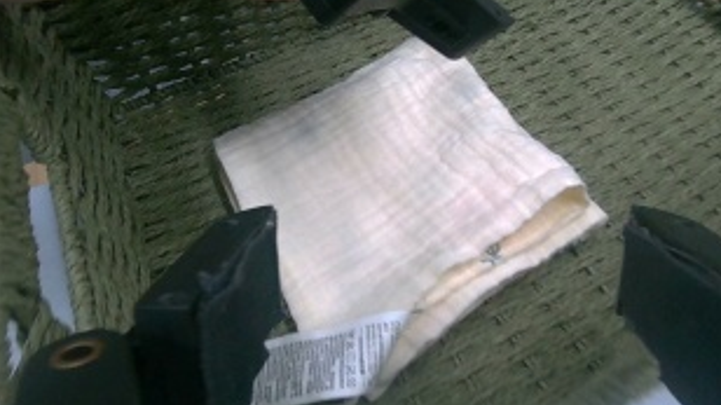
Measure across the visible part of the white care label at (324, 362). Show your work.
Actual size ≈ 2.6 cm
Endpoints: (318, 334), (332, 398)
Apparent size = √((332 − 318)² + (398 − 334)²) = 66 px
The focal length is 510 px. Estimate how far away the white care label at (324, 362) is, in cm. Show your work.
Distance from the camera = focal length × actual size ÷ apparent size = 510 × 2.6 ÷ 66 = 20.1 cm
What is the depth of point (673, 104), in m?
0.29
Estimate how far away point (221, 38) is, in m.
0.29
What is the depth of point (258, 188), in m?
0.24
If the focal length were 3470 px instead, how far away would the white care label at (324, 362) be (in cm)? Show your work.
Distance from the camera = focal length × actual size ÷ apparent size = 3470 × 2.6 ÷ 66 = 136.7 cm
